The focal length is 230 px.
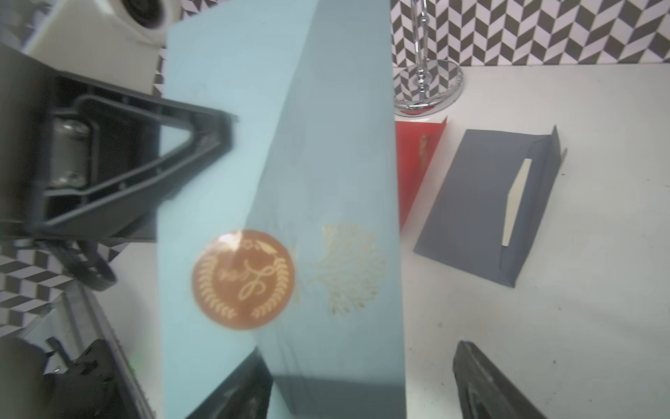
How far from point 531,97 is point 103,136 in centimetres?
50.2

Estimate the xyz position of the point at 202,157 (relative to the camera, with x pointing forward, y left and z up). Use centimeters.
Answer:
(9.5, 6.1, 2.3)

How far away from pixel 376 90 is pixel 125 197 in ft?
0.36

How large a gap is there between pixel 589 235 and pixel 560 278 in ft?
0.19

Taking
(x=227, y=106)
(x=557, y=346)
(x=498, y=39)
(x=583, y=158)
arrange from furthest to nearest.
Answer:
(x=498, y=39) > (x=583, y=158) > (x=557, y=346) > (x=227, y=106)

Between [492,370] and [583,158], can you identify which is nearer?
[492,370]

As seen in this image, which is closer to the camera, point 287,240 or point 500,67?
point 287,240

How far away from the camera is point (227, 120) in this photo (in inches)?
3.73

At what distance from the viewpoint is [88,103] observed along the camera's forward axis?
0.10 m

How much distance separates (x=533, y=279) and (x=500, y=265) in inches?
1.19

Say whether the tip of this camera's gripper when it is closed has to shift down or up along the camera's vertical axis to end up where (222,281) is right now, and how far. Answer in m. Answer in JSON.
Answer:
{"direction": "up", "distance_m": 0.028}

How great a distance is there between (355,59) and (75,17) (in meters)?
0.14

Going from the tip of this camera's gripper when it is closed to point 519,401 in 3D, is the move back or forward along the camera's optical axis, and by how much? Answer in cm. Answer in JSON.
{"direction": "back", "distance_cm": 3.3}

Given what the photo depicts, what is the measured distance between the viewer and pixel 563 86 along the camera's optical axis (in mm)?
364

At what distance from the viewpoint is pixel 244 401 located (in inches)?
2.78

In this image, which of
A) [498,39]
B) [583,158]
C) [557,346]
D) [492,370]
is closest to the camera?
[492,370]

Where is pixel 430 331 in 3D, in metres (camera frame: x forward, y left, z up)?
(0.238, -0.079, -0.107)

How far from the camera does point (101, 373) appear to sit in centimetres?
30.7

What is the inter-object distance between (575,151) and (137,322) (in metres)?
0.67

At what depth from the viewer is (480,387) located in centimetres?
7.4

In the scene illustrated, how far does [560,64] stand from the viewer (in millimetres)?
403

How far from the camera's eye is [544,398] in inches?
7.37

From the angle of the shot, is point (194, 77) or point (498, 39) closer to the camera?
point (194, 77)

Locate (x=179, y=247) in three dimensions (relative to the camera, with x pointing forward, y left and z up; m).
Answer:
(0.098, 0.073, -0.011)

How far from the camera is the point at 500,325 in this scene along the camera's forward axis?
0.22 meters

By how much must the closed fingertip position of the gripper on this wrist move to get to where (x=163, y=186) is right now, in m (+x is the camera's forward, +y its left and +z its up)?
(0.003, 0.080, 0.063)

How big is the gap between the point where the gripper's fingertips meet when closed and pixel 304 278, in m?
0.04
